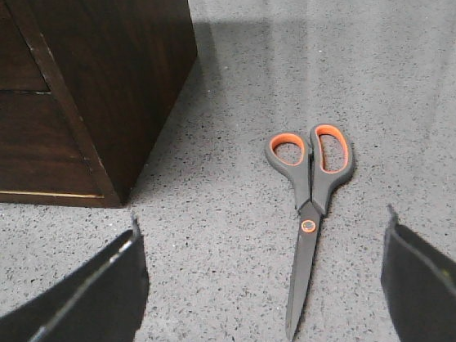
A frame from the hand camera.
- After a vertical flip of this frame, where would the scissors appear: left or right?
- right
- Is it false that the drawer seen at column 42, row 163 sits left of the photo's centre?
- no
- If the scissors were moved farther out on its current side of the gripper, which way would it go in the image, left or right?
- right
